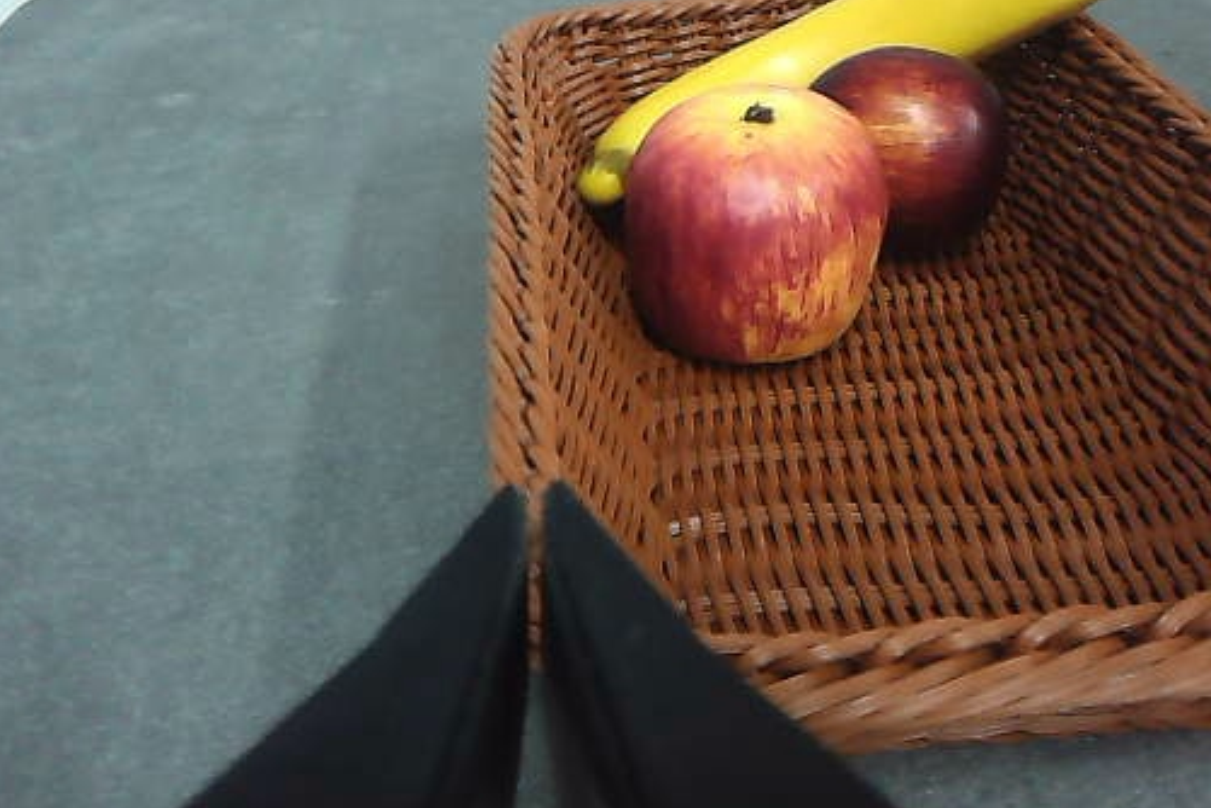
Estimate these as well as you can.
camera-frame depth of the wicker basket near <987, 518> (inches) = 10.1
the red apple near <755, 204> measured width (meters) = 0.067
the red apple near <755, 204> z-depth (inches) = 10.6
